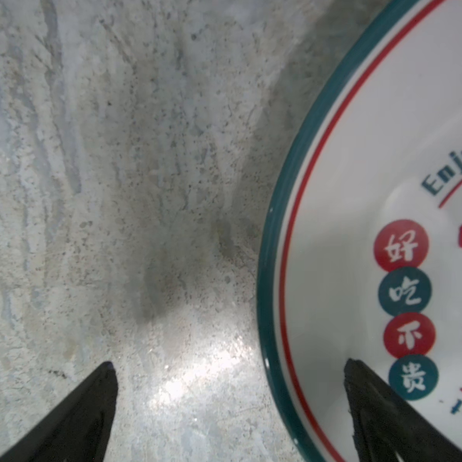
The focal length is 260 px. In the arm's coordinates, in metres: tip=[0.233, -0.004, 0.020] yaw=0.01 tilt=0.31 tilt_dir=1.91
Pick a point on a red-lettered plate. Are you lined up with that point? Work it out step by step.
Red-lettered plate: at (369, 160)
Where the gripper would land: (230, 348)
Gap right in the picture: about 0.045 m
Gap up in the picture: about 0.071 m
Picture right, in the arm's axes = (cos(yaw), sin(yaw)) = (cos(0.01), sin(0.01)) = (1.000, 0.010)
Picture up, in the arm's axes = (-sin(yaw), cos(yaw)) = (-0.010, 1.000)
Move = gap right * picture right + gap up * picture up = 0.045 * (1.000, 0.010) + 0.071 * (-0.010, 1.000) = (0.044, 0.071) m
New position = tip + move = (0.233, -0.004) + (0.044, 0.071) = (0.277, 0.067) m
Length of the move = sqrt(0.044^2 + 0.071^2) = 0.084 m
Lined up (within 0.02 m)? 0.084 >= 0.02, so no
